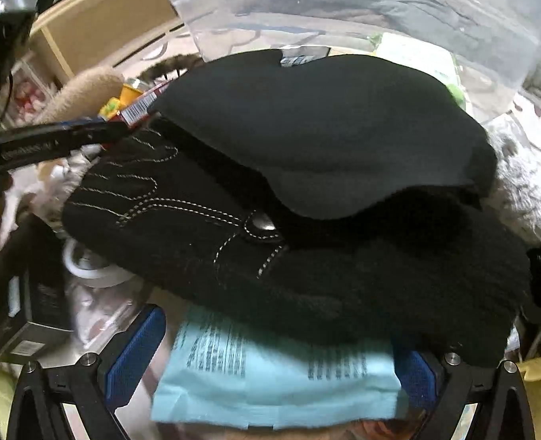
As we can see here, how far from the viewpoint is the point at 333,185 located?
78mm

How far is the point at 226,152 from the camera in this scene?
4.34 inches

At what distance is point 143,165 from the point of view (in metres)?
0.129

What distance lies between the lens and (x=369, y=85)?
89 mm

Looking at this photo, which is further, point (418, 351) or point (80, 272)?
point (80, 272)

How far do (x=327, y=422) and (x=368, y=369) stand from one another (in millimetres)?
32

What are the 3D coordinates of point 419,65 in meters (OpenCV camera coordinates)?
(0.152, -0.163, 0.181)

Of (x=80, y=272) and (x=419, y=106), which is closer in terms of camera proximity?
(x=419, y=106)

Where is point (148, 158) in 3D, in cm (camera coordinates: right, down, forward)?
(-7.3, -3.8, 13.2)

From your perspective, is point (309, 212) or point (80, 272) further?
point (80, 272)

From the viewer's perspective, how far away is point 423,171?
6.6 centimetres

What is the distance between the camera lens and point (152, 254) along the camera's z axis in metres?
0.089

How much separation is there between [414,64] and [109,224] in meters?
0.291

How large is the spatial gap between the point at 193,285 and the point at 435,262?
0.089 m

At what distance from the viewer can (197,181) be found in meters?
0.113

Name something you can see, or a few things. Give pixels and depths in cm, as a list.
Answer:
- light-blue packet (269,383): 8.1 cm

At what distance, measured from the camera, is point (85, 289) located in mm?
151
